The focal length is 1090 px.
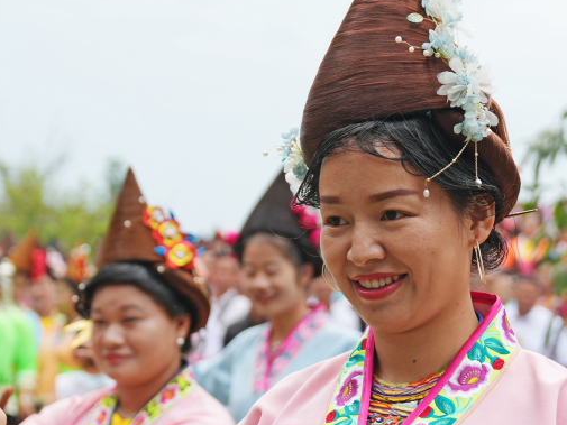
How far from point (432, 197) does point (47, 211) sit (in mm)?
27576

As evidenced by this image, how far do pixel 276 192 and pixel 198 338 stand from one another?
903 mm

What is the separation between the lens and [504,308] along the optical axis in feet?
6.50

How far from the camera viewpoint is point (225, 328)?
7.76 metres

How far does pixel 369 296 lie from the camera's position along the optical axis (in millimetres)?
1768

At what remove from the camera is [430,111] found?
5.92 ft

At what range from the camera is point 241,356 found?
4326mm

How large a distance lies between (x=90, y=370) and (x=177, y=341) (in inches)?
44.2

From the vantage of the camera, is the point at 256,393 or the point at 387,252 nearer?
the point at 387,252

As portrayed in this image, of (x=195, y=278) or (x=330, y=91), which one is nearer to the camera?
(x=330, y=91)

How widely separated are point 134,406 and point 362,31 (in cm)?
163

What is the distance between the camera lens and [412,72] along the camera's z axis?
1808mm

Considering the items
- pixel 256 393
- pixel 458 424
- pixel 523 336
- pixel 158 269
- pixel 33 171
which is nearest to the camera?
pixel 458 424

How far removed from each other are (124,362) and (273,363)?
1.13m

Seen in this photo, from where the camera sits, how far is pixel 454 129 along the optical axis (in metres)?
1.79

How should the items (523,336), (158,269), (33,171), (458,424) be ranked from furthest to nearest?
(33,171) > (523,336) > (158,269) > (458,424)

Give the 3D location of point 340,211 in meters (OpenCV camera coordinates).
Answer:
(0.09, 0.00, 1.79)

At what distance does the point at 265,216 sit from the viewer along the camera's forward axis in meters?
4.25

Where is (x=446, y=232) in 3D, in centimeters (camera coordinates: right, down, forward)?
(26, 3, 176)

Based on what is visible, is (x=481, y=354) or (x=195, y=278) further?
(x=195, y=278)

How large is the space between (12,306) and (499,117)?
6.40m

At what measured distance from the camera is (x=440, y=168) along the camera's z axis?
176 centimetres

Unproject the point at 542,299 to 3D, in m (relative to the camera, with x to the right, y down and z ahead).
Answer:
(2.32, 0.78, 9.57)
